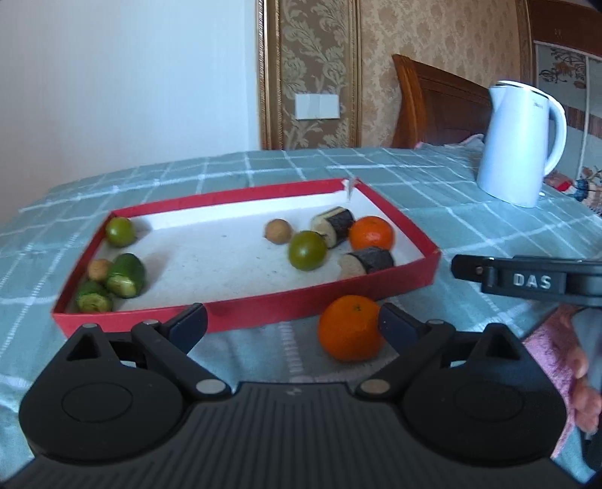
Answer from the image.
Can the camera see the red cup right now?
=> No.
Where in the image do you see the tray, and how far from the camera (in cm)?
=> 263,308, 17.5cm
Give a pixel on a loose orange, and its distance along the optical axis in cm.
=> 347,327, 15.2cm
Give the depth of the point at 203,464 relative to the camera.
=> 3.6cm.
